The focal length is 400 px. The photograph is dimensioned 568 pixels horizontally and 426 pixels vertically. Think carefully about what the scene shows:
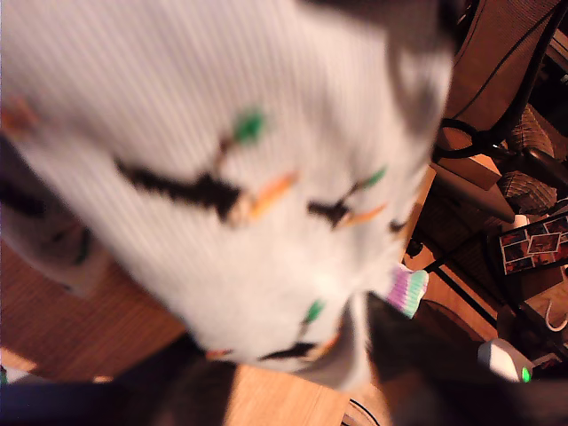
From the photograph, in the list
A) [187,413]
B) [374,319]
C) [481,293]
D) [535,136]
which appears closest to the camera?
[187,413]

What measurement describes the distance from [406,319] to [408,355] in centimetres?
1.7

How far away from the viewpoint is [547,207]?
1.771 metres

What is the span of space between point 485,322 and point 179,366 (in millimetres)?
1911

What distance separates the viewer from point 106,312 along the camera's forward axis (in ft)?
0.881

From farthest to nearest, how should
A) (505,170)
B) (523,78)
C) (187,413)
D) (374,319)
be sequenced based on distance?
(505,170)
(523,78)
(374,319)
(187,413)

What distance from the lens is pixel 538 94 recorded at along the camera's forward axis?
2531 mm

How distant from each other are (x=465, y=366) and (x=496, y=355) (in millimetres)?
463

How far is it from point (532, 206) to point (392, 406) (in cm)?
199.8

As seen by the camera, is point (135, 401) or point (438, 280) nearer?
point (135, 401)

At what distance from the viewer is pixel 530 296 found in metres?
1.296

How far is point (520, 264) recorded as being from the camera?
4.306ft

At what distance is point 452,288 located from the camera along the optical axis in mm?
1693

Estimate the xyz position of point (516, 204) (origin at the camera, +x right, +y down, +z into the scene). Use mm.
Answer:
(1025, -60, 1831)

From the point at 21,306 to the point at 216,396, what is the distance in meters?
0.201

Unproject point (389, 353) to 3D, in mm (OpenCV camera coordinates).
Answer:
(26, 36, 106)

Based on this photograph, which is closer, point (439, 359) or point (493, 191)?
point (439, 359)

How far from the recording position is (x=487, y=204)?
132.9 cm

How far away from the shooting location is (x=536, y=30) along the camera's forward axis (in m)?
1.098

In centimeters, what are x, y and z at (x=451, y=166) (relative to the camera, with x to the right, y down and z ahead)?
(52.1, -16.6, 130.4)

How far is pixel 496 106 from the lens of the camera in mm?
1174

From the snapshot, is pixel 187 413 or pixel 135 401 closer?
pixel 135 401

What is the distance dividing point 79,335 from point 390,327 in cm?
21.9
